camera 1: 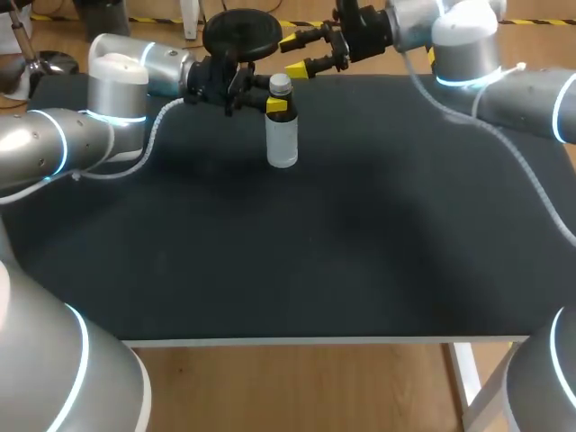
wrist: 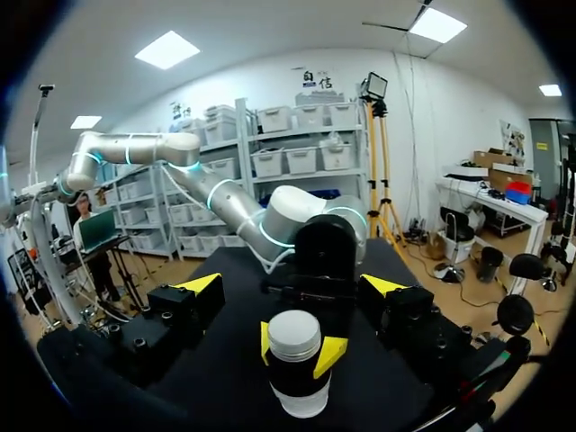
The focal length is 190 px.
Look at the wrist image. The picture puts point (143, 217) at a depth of 7.5 ft.
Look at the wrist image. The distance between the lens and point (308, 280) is 0.7 ft.
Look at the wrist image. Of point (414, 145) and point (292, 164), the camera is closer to point (292, 164).
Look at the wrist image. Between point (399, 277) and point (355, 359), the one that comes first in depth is point (355, 359).
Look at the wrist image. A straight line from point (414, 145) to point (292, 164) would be 5.4 ft long.
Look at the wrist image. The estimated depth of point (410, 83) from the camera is 5.7 ft.
